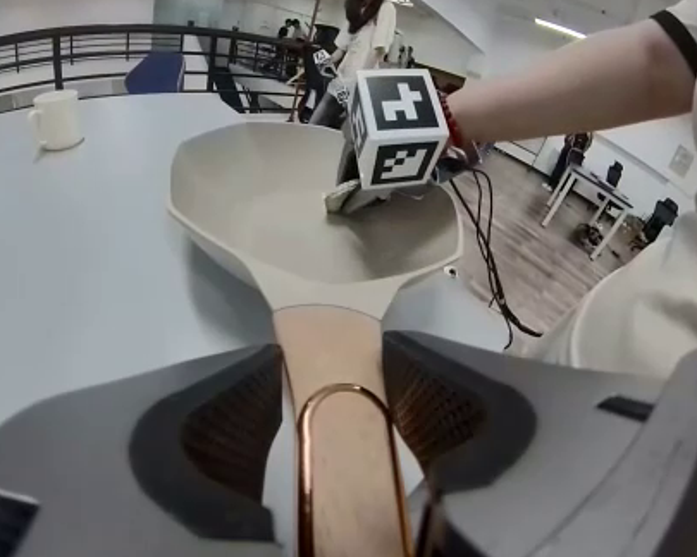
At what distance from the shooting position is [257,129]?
294 millimetres

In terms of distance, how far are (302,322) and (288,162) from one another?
0.300 meters

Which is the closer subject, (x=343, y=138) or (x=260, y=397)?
(x=260, y=397)

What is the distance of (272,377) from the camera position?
0.092 meters

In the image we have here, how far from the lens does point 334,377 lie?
0.102m

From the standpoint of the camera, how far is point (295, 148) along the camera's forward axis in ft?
1.090

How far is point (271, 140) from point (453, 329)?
335mm

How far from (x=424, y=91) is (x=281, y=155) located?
0.229 metres

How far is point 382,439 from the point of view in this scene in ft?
0.299

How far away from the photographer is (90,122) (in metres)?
0.329

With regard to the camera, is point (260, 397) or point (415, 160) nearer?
point (260, 397)

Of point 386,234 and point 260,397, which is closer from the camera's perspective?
point 260,397

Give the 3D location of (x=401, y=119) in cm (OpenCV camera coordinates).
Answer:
(4.2, -11.6, 16.7)

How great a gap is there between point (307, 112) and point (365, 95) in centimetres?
219.0

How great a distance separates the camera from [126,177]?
278mm

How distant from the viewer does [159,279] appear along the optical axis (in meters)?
0.214

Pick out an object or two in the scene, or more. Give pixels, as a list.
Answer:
- dark railing [102,50]

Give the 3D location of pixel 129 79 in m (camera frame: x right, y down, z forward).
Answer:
(-1.175, -0.990, 0.823)
